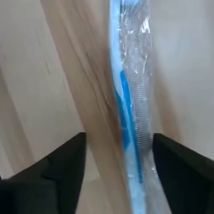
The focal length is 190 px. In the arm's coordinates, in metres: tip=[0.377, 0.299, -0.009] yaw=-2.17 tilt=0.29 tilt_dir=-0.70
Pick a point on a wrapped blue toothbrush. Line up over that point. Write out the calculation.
Wrapped blue toothbrush: pixel (128, 101)
Going straight down, the gripper lands at: (120, 140)
Error right in the picture ≈ 0.003 m
Error up in the picture ≈ 0.022 m
Picture right, in the arm's axes = (cos(yaw), sin(yaw)) = (cos(-2.17), sin(-2.17)) = (-0.564, -0.826)
Picture up, in the arm's axes = (-sin(yaw), cos(yaw)) = (0.826, -0.564)
Move = error right · picture right + error up · picture up = 0.003 · (-0.564, -0.826) + 0.022 · (0.826, -0.564) = (0.016, -0.015) m
Goal = tip + move = (0.377, 0.299) + (0.016, -0.015) = (0.393, 0.284) m
Length of the move = √(0.016² + (-0.015)²) = 0.022 m
Lined up to begin with (within 0.02 m)? 0.022 ≥ 0.02, so no
